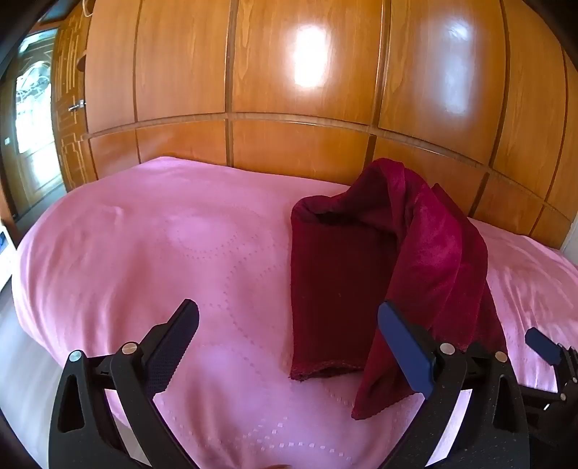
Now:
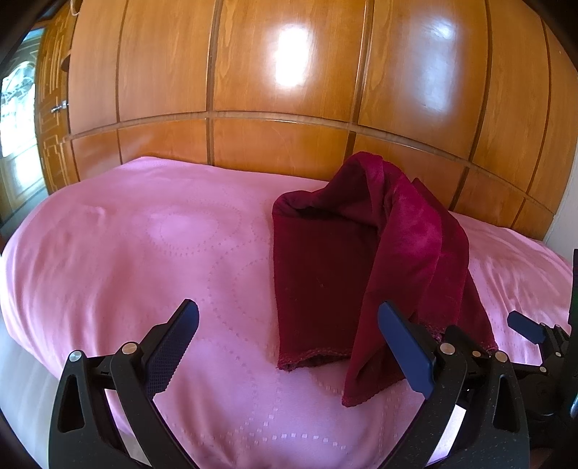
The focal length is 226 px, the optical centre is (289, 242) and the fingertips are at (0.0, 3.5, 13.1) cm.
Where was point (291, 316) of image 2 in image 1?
[307, 325]
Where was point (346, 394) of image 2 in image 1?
[356, 407]
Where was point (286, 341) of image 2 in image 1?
[300, 351]
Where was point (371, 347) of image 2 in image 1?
[387, 362]
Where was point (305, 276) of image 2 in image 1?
[322, 285]
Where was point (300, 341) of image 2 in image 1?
[314, 351]
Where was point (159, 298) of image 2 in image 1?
[174, 301]
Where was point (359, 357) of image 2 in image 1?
[373, 371]
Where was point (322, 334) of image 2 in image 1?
[337, 346]
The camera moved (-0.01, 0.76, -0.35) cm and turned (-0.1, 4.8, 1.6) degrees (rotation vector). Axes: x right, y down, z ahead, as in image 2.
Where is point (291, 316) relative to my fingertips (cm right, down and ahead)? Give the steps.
Match in image 1: (307, 325)
Lens distortion: small
Without the rotation = (307, 325) rotated by (0.1, -4.8, -1.6) degrees = (290, 324)
Parallax in y = 324 - 316 = 8 px, too small to triangulate
Depth by eye: about 21.7 cm
Right of the camera: about 0.2 cm
Down from the camera: about 7.5 cm
From the fingertips = (right, down, depth) - fingertips = (0.2, 7.5, 21.7) - (0.0, 3.5, 13.1) = (0.2, 4.0, 8.6) cm
Between the fingers? no
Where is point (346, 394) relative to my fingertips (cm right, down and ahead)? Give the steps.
Match in image 1: (356, 407)
Lens distortion: too large to triangulate
Depth by eye: about 13.7 cm
Right of the camera: about 4.3 cm
Down from the camera: about 11.5 cm
From the fingertips = (right, down, depth) - fingertips = (4.3, 11.5, 13.7) - (0.0, 3.5, 13.1) = (4.3, 8.0, 0.6) cm
Between the fingers? no
